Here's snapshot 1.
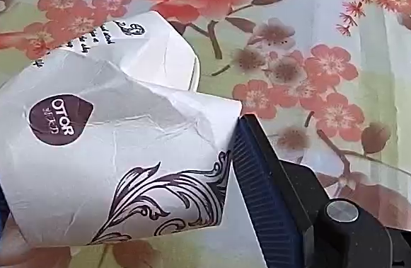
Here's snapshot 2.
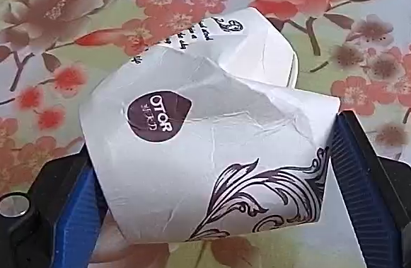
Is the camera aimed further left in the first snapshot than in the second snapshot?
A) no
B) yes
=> A
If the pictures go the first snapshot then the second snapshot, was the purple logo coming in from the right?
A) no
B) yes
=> A
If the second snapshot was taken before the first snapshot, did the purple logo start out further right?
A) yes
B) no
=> A
